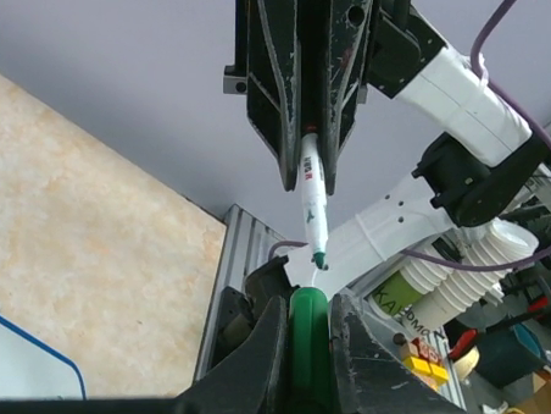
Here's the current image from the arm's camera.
the green marker cap at pixel (311,368) camera depth (m)	0.121
the point at (290,43) depth value (m)	0.238
estimated depth of the point at (406,128) (m)	0.851
